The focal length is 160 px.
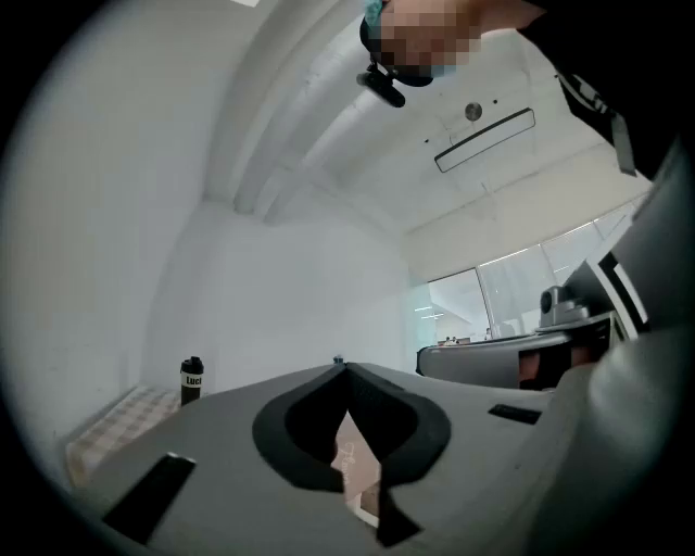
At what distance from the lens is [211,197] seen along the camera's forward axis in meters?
0.846

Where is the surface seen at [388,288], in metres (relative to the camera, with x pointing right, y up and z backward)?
(0.495, -0.122, -1.912)

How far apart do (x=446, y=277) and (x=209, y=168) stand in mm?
3150

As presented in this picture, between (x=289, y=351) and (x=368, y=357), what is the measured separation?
2.452 feet

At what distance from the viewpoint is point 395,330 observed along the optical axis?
1780 millimetres

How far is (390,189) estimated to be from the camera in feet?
7.286

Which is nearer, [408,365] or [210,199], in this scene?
[210,199]

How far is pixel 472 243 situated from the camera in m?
2.207

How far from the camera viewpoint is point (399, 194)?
229.4cm

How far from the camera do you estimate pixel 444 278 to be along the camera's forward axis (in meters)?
2.534

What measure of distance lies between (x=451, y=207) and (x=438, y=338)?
228.2 centimetres

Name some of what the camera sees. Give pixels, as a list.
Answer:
- dark bottle (191, 380)

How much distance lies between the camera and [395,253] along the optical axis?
2.354m

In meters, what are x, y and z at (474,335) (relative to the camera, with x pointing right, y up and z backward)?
(2.049, -0.919, -2.170)

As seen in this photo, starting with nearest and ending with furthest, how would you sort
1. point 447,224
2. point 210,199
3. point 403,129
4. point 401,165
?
point 210,199 < point 403,129 < point 401,165 < point 447,224

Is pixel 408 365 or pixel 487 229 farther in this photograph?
pixel 487 229

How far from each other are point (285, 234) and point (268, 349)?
81.6cm

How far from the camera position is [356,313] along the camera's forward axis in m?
1.443
